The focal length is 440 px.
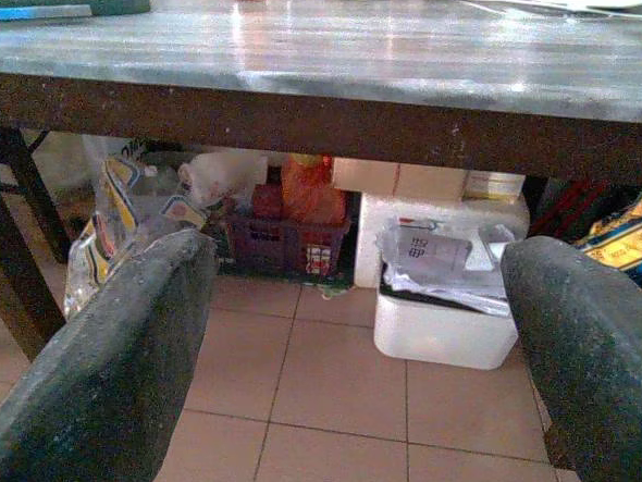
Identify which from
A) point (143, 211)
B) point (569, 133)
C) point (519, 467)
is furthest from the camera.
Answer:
point (143, 211)

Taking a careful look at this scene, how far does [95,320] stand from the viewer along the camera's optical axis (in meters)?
0.07

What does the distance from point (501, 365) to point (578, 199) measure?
0.49 m

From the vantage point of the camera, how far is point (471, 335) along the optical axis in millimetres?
898

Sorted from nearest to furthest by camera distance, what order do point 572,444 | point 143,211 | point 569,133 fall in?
point 572,444 → point 569,133 → point 143,211

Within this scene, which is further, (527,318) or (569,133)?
(569,133)

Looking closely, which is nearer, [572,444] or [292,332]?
[572,444]

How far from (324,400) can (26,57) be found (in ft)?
2.54

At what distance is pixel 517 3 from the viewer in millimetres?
697

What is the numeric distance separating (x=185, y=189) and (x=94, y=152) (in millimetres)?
233

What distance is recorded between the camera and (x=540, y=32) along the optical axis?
0.55 meters

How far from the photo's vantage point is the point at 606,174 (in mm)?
440

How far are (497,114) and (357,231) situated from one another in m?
0.74

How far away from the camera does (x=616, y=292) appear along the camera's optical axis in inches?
2.83

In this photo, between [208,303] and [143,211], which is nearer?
[208,303]

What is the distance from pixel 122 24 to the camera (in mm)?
520

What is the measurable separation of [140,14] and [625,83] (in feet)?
1.82

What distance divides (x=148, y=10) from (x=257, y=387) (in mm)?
723

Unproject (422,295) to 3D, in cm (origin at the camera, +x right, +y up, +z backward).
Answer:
(19.5, -10.4, -84.2)

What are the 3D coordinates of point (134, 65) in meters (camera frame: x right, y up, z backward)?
(-0.173, 0.163, -0.408)

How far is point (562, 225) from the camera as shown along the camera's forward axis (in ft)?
3.76

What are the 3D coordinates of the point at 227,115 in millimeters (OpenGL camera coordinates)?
(-97, 131, -460)

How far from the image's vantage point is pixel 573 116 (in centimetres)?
37.9
